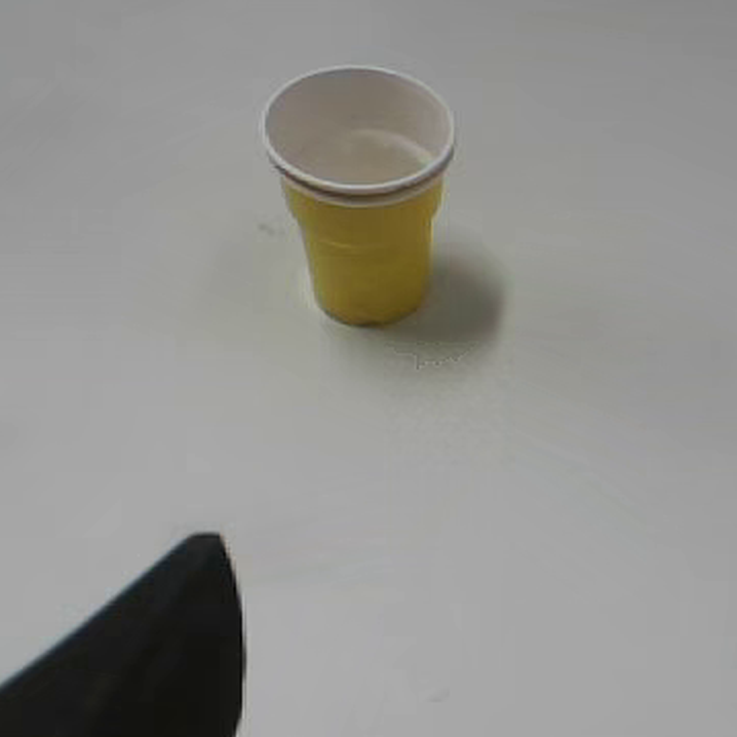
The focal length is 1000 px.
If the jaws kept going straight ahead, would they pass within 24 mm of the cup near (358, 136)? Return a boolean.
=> False
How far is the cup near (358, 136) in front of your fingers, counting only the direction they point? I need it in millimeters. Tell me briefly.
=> Around 307 mm to go.
